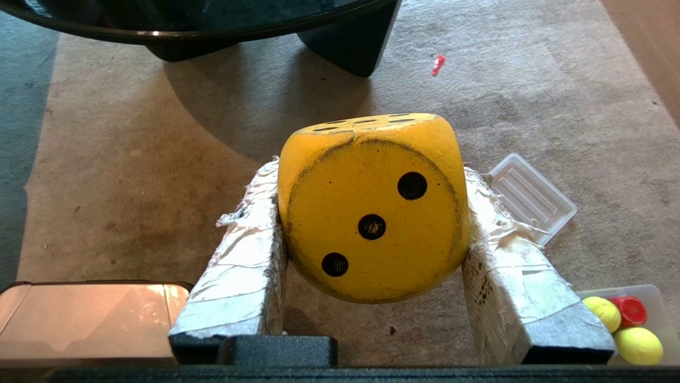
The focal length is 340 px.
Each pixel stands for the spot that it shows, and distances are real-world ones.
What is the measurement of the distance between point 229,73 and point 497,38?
0.737 metres

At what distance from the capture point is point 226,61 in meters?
0.950

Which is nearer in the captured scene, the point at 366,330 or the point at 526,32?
the point at 366,330

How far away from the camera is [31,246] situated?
766 millimetres

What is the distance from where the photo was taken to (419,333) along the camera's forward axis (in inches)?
26.96

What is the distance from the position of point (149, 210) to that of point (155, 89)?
34.7 centimetres

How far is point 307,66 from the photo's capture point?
0.935 metres

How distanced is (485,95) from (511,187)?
0.249 metres

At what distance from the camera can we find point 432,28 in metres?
0.958

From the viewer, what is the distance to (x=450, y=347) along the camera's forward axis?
0.668 meters

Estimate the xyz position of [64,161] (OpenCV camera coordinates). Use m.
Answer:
(-0.677, -0.079, 0.832)

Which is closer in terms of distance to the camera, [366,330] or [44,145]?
[366,330]

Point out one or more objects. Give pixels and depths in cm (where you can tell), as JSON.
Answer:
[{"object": "beige carpet", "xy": [132, 175], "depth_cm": 82.3}, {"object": "yellow die", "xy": [372, 213]}, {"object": "table leg", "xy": [350, 42], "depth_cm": 80.9}, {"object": "small red scrap", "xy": [438, 65], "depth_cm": 90.8}, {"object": "clear box", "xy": [656, 298]}, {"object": "ribbed lid", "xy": [531, 194], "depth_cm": 75.4}]

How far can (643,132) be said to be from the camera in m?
0.773

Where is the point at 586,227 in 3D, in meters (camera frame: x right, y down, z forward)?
(0.517, 0.069, 0.714)

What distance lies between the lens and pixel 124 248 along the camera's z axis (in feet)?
2.508

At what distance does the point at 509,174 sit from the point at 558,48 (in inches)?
15.62
